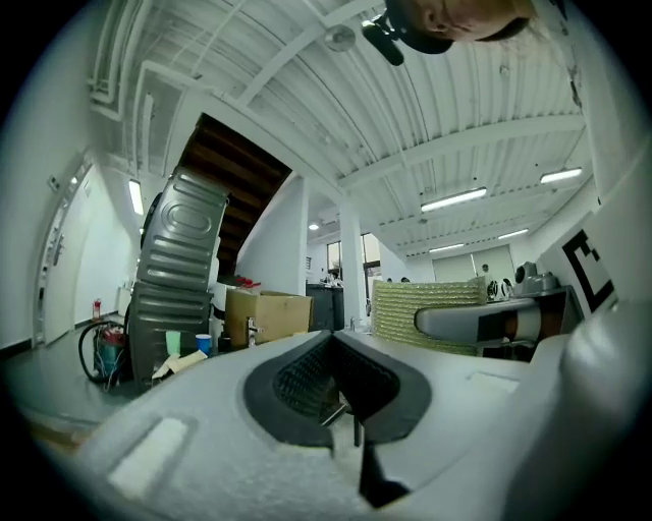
Can you estimate how far point (468, 250) is from the scrubber at (429, 311)?
Answer: 6.37 m.
depth of the scrubber at (429, 311)
Answer: 0.12 m.
By what amount is point (349, 286) deeper than point (369, 131)?
Answer: 0.62 m.
